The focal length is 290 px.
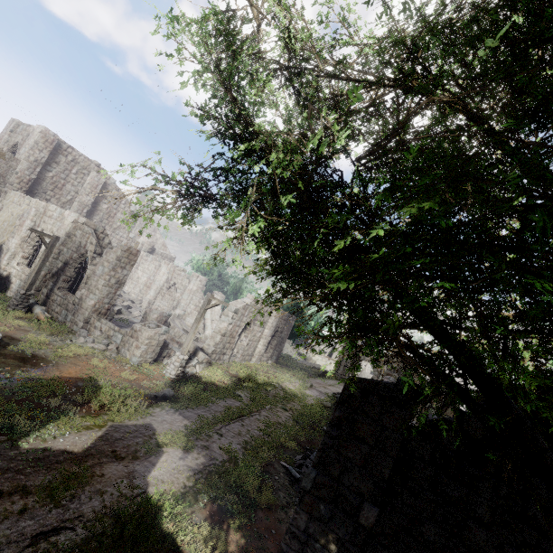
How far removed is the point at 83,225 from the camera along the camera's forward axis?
1966cm

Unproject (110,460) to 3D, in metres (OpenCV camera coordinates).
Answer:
(-4.30, 4.78, 7.50)

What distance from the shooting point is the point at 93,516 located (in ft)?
19.1

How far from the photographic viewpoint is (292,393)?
21855 mm

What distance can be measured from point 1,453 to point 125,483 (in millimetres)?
2701

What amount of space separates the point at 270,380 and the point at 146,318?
10.7 meters

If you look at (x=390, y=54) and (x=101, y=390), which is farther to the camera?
(x=101, y=390)

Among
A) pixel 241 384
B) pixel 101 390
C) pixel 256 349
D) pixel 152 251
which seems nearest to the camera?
pixel 101 390

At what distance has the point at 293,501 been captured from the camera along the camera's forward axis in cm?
898

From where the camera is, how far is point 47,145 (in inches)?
993

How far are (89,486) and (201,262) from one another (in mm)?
44450

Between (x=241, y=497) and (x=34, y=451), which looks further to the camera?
(x=241, y=497)

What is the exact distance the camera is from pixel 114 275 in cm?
1743

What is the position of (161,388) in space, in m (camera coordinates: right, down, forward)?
(-5.30, 5.15, 13.32)

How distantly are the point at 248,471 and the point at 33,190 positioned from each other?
29710 millimetres

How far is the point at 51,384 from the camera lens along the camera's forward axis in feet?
31.5

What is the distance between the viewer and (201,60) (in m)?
3.69

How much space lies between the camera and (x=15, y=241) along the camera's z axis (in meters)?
21.2

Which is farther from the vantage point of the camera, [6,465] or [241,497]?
[241,497]

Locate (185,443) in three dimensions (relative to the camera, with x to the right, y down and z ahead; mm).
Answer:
(-3027, 5571, 9619)

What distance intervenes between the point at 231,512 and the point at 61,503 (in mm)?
3886

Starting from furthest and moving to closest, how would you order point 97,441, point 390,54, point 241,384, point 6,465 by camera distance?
1. point 241,384
2. point 97,441
3. point 6,465
4. point 390,54

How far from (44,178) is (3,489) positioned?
2856 centimetres
